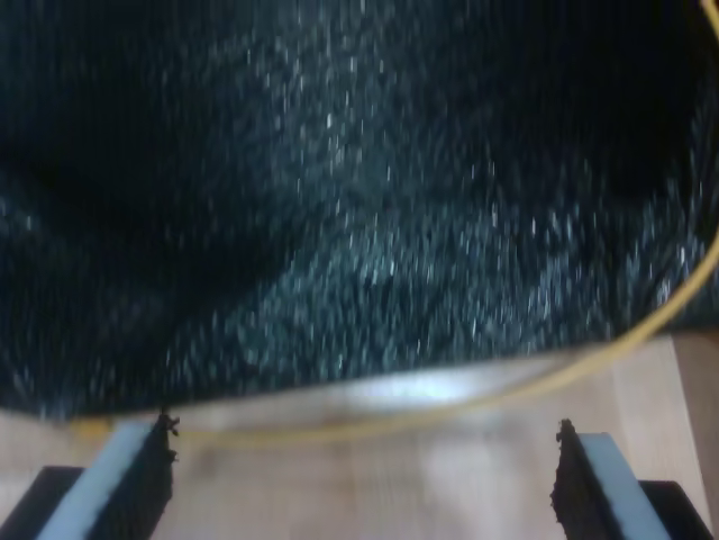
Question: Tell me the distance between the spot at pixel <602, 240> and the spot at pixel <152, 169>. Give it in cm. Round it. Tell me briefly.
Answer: Close to 26 centimeters.

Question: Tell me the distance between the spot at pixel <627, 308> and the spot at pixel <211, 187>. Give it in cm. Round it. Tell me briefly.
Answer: Close to 24 centimeters.

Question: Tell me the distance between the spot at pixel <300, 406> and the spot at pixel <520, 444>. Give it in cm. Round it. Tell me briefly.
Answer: Close to 12 centimeters.

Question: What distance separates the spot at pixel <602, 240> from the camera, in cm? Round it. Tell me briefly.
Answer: 38 centimeters, roughly.

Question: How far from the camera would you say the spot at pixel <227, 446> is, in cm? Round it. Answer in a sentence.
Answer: It's about 38 centimeters away.

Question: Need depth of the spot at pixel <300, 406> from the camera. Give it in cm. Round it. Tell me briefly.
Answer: 38 centimeters, roughly.

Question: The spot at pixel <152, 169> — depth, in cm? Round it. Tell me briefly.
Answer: Around 40 centimeters.

